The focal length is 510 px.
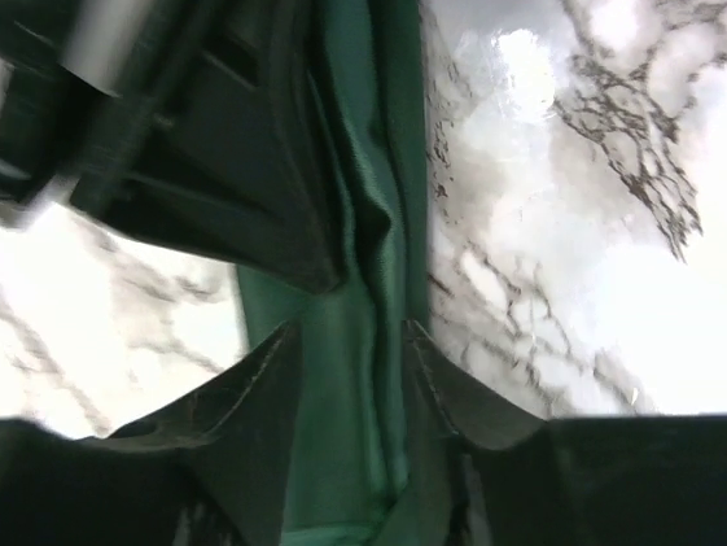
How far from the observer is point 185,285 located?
8.61 inches

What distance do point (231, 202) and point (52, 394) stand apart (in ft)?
0.615

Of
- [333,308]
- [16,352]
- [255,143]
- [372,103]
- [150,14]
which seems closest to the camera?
[150,14]

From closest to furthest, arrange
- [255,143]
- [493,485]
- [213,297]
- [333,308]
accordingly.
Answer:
1. [493,485]
2. [255,143]
3. [333,308]
4. [213,297]

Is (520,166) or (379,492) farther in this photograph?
(379,492)

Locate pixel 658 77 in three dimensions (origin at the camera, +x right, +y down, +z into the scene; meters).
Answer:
(0.087, -0.058, 0.147)

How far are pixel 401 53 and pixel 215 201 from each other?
7.7cm

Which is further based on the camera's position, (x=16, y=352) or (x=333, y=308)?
(x=16, y=352)

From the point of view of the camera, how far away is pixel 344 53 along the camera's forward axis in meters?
0.151

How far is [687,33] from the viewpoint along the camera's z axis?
5.61 inches

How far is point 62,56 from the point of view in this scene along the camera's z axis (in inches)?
3.78

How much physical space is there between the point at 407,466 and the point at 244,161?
0.125 meters

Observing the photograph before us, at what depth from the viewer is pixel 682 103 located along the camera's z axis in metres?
0.147

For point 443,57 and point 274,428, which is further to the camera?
point 443,57

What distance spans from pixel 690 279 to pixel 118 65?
166 mm

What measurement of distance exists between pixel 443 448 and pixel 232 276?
157 millimetres

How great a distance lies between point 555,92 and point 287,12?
3.65 inches

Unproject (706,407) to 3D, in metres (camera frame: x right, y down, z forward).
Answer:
(0.112, 0.044, 0.163)

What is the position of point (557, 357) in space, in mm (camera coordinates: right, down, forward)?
(67, 29, 175)

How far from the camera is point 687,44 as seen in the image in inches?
5.64

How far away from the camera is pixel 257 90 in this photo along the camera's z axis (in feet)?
0.381

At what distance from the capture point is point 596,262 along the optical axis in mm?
164

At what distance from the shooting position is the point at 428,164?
17.4cm
